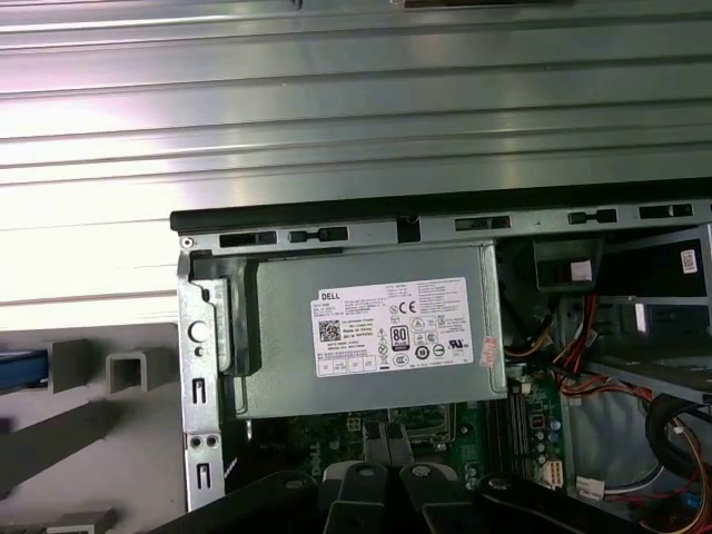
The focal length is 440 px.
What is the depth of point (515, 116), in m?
0.39
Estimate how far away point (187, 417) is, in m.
0.20
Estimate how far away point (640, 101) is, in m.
0.39
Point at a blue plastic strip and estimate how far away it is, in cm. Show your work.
Location: (22, 368)
Endpoints: (22, 352), (25, 387)
Size in the image = sqrt((25 - 22)**2 + (387 - 352)**2) = 35 px
Actual size ~ 2.5 cm
Depth = focal length * actual size / size in the image = 440 * 2.5 / 35 = 31.4 cm
